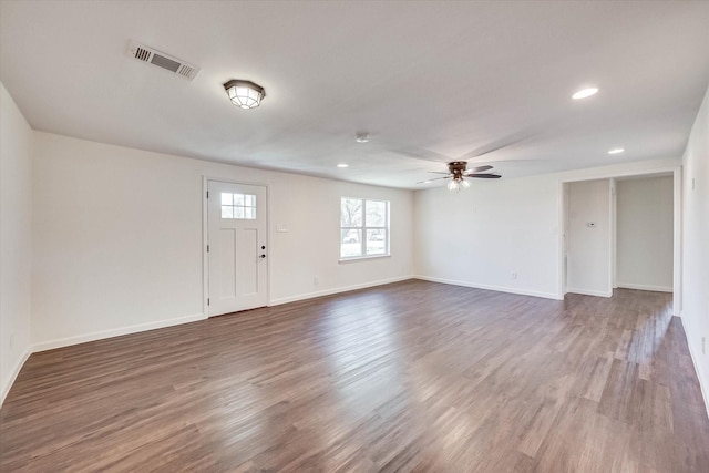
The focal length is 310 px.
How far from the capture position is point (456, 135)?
324cm

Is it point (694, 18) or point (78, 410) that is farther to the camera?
point (78, 410)

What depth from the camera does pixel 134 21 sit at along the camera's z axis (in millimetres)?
1500

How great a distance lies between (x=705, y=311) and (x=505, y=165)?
2.93 m

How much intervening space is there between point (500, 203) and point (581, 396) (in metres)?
4.49

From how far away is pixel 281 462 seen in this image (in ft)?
5.58

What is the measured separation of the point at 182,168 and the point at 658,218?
28.5ft

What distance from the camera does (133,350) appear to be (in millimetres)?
3285

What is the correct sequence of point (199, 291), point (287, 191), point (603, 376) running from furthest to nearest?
point (287, 191) → point (199, 291) → point (603, 376)

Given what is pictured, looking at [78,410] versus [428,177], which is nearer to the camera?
[78,410]

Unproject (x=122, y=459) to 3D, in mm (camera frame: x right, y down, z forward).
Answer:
(-1306, 1253, 1729)

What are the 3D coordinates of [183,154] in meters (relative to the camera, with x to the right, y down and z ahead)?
(-2.26, -1.08, 4.06)

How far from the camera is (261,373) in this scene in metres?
2.75

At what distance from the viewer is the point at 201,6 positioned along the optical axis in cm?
139

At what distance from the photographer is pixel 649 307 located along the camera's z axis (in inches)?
196

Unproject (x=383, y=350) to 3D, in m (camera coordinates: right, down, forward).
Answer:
(0.31, 1.21, 3.26)

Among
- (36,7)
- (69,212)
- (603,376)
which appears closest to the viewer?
(36,7)

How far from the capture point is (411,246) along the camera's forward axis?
25.9 feet

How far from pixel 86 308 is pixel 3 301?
124cm

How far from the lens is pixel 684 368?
111 inches

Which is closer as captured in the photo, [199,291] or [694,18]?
[694,18]

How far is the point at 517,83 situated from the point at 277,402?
9.34ft

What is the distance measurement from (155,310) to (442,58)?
431 centimetres
